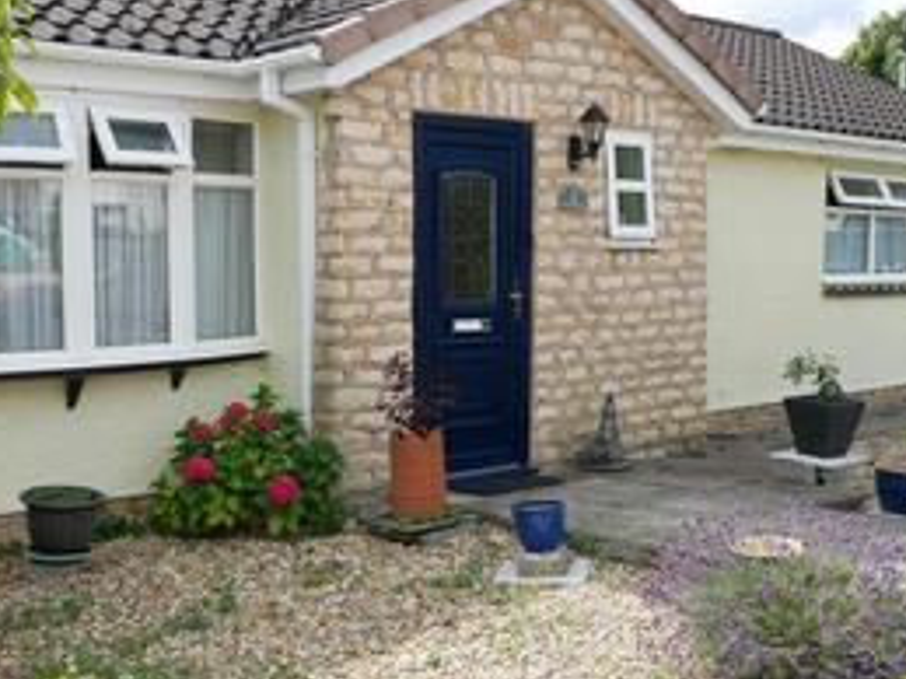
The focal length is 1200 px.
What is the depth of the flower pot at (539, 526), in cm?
669.9
